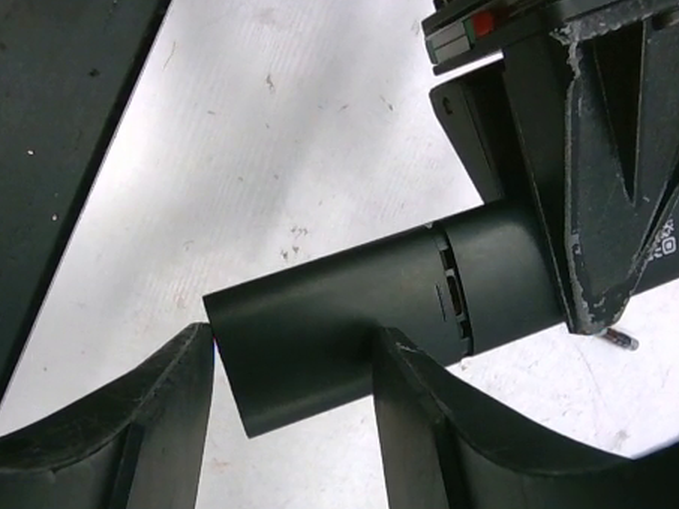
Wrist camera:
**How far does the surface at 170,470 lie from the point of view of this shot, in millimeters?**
98 mm

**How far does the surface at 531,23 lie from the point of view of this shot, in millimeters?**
134 mm

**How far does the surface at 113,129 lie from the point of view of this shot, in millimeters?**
307 mm

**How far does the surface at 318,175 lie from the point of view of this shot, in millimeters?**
356 mm

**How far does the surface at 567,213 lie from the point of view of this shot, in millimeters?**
149 mm

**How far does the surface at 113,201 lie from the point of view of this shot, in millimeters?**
309 mm

